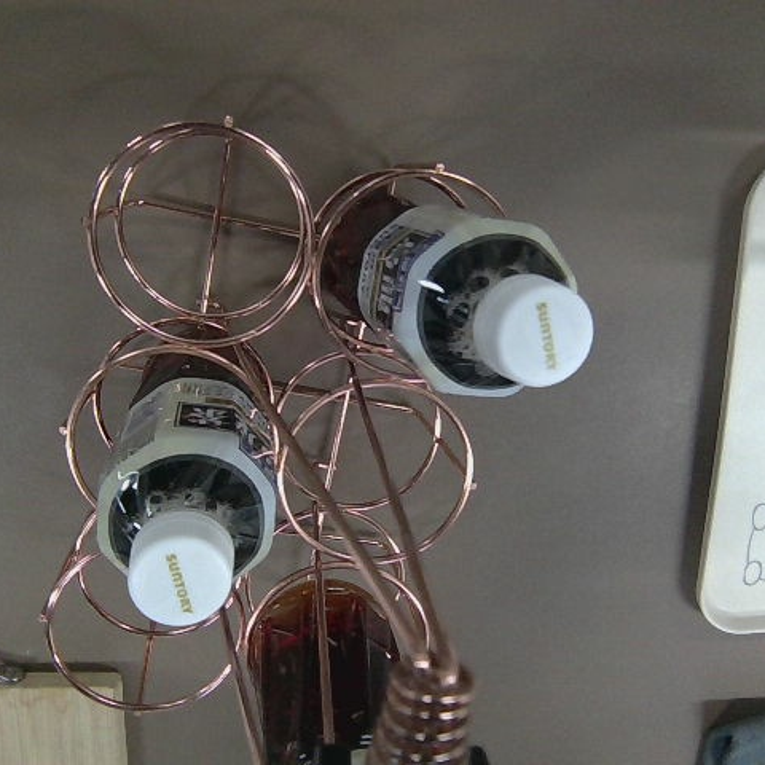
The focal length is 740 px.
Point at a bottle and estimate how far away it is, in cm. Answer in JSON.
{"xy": [472, 294], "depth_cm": 23.3}
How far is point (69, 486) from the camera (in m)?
0.43
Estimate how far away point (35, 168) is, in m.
0.38
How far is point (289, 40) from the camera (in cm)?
37.3
